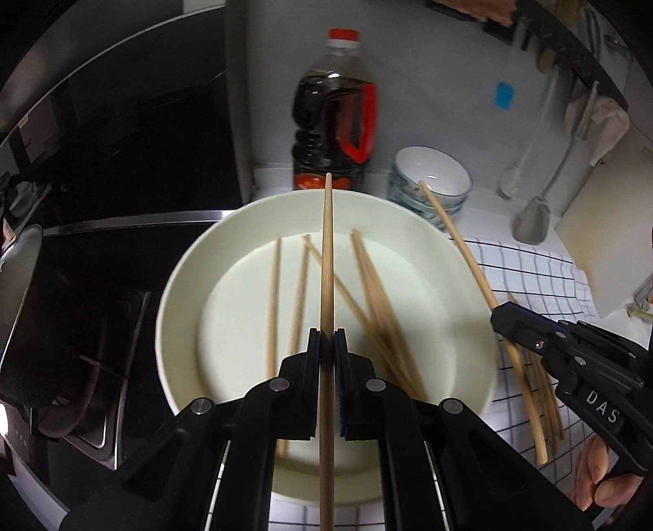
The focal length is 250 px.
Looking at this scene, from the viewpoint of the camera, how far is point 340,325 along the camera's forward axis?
231mm

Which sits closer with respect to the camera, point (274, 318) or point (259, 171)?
point (274, 318)

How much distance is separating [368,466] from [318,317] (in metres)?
0.14

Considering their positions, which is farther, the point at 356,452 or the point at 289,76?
the point at 289,76

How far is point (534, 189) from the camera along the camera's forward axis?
0.36 meters

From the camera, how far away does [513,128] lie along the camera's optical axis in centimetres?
28.0

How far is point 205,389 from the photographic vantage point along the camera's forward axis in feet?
0.60

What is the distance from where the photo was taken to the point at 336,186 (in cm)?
27.5

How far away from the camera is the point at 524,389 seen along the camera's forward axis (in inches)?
4.21

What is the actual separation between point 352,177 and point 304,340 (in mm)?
188

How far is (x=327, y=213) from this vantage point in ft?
0.56

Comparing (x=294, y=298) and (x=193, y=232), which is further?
(x=193, y=232)

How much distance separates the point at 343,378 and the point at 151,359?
24.0cm

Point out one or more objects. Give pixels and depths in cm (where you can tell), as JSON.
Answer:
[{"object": "cutting board", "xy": [604, 245]}, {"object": "spatula", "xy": [530, 221], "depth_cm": 32.9}, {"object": "big cream bowl", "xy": [180, 286], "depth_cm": 19.0}, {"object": "dark sauce bottle", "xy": [333, 119], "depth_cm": 22.4}, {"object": "black stove", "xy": [82, 262]}]

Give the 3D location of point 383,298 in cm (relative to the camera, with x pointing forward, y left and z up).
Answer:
(24.9, -5.7, -2.5)

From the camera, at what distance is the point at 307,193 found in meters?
0.26

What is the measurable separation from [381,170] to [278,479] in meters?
0.41

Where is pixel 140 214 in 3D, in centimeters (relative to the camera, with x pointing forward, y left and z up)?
(32.3, 30.9, 9.8)
